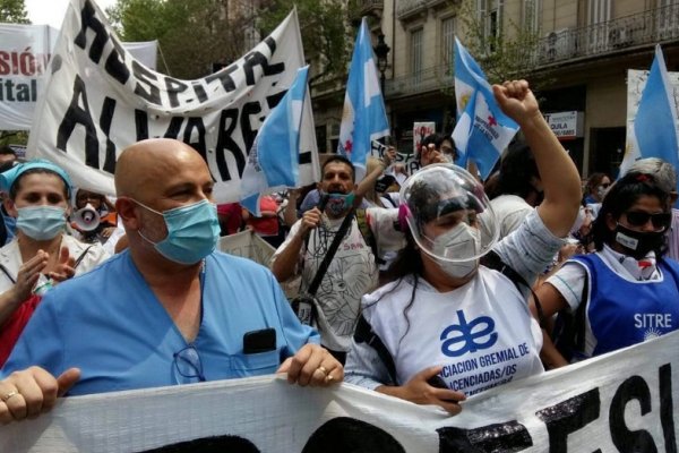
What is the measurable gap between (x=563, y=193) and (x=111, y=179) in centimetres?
270

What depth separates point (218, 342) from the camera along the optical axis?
71.5 inches

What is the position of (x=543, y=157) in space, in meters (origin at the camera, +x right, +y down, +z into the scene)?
(0.66, -0.22, 2.20)

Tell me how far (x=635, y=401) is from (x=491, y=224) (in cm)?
94

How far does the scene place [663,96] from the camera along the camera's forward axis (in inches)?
172

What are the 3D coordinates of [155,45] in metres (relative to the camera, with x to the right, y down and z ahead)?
(-2.64, -2.60, 9.79)

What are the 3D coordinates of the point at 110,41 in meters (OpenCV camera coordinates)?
(-1.42, -1.15, 4.22)

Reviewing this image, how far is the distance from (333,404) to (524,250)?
794 millimetres

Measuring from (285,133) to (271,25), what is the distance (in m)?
26.0

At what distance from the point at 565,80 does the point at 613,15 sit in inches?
100

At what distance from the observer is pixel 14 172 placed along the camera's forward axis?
9.70 feet

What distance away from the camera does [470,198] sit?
2104 millimetres

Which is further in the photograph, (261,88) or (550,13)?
(550,13)

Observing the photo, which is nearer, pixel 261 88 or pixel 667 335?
pixel 667 335

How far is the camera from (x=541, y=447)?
7.11ft

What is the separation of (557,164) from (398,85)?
27.8 meters

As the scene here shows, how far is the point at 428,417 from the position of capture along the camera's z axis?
6.55 ft

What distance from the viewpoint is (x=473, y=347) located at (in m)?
2.00

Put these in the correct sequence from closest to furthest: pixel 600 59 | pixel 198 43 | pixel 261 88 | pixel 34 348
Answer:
pixel 34 348 → pixel 261 88 → pixel 600 59 → pixel 198 43

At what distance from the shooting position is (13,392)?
59.6 inches

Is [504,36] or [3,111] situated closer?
[3,111]

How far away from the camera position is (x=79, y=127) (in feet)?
12.8

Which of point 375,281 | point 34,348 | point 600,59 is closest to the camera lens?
point 34,348
